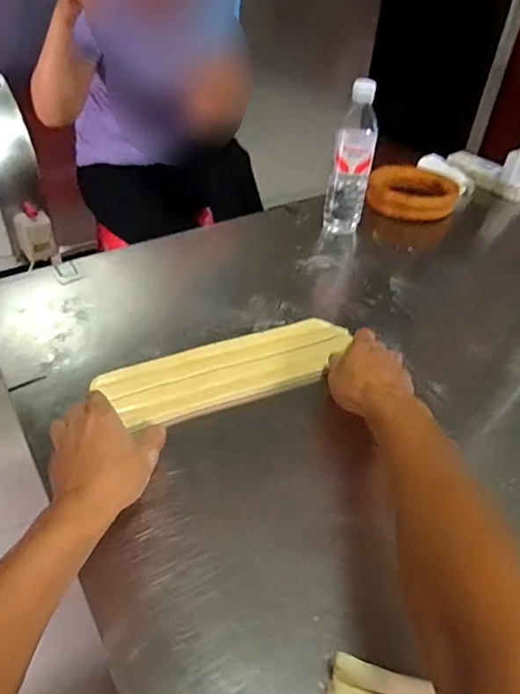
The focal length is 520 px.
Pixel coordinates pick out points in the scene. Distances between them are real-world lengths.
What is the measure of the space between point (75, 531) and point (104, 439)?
8.2 centimetres

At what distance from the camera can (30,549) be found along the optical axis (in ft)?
1.192

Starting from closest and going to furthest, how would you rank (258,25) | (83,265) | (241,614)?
(241,614) < (83,265) < (258,25)

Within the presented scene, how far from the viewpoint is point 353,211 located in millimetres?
901

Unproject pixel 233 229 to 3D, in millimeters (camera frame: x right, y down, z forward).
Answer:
(-49, -216, 962)

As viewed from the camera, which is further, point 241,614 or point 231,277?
point 231,277

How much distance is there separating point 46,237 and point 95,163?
24.8 cm

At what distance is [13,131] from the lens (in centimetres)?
139.8

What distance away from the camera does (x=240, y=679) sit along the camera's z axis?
38.9 cm

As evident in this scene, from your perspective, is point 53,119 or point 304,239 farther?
point 53,119

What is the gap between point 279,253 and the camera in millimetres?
957

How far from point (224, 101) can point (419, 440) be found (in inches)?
45.85

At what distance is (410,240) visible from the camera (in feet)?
3.393

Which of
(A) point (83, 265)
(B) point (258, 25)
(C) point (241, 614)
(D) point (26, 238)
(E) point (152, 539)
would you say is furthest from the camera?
(B) point (258, 25)

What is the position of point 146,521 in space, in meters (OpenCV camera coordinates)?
(-0.105, 0.161, 0.480)

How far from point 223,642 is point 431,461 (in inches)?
8.40

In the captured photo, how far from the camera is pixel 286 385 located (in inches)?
24.72

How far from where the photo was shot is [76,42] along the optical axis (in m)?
1.040

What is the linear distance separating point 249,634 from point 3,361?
1.388ft

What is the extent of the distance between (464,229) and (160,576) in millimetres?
988

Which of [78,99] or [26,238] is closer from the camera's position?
[78,99]

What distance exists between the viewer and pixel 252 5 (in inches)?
94.87

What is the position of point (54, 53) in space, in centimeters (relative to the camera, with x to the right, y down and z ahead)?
(-40.9, -58.5, 103.3)
